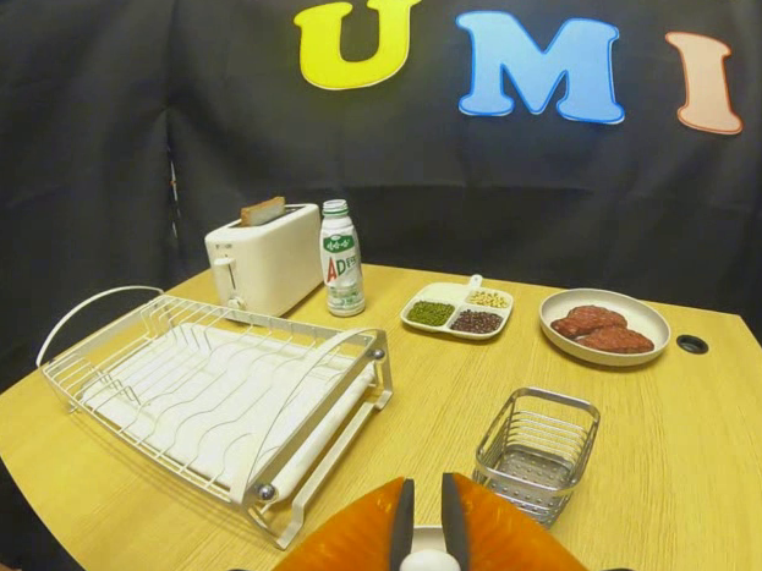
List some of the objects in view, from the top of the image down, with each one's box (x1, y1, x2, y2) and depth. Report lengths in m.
- white green bottle: [319, 199, 366, 317]; 0.571 m
- white toaster: [204, 204, 323, 315]; 0.542 m
- white divided plate: [400, 275, 514, 340]; 0.645 m
- white dish rack: [37, 286, 393, 549]; 0.391 m
- white bowl: [539, 289, 671, 367]; 0.569 m
- brown meat patty: [550, 306, 626, 340]; 0.555 m
- brown meat patty: [576, 326, 654, 353]; 0.510 m
- metal wire basket: [473, 388, 601, 527]; 0.359 m

